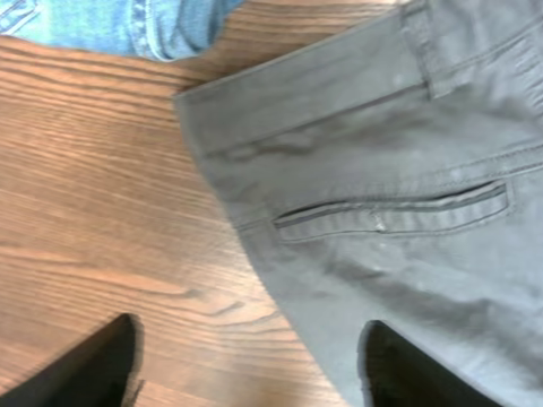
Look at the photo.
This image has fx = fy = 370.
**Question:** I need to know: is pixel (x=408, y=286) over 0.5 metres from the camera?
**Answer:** no

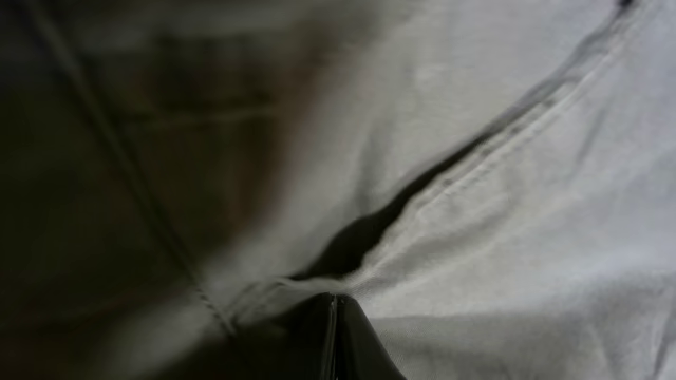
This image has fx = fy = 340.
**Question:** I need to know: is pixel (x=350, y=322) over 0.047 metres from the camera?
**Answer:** yes

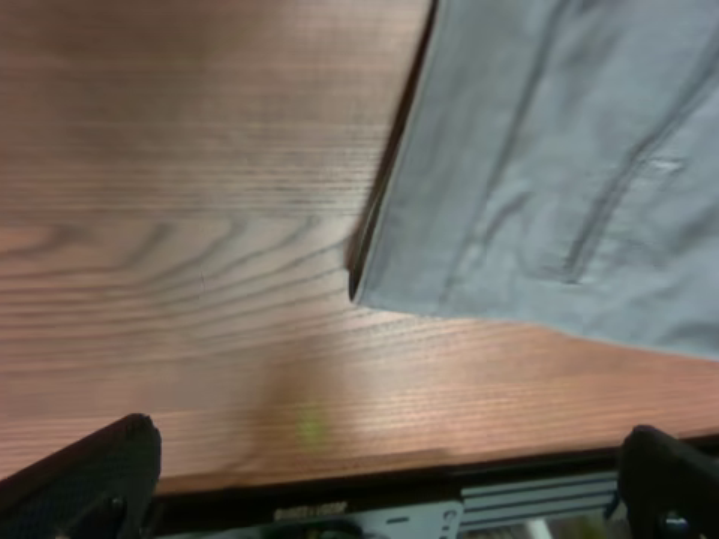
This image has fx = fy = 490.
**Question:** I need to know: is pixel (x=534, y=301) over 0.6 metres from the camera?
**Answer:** no

